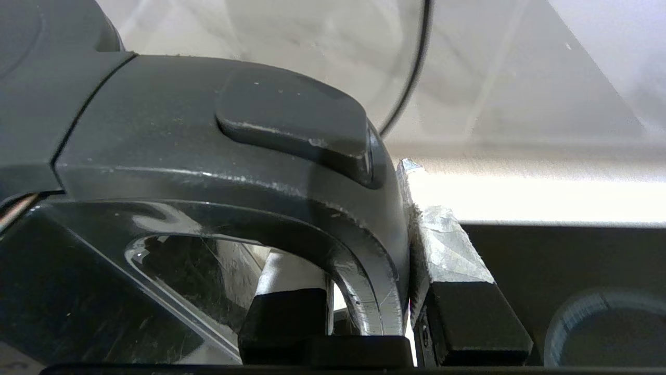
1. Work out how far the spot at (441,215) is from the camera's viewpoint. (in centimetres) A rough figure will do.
10
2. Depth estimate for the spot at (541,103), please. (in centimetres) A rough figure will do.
33
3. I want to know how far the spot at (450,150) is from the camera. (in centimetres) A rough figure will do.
38
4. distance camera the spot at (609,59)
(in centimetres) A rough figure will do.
29
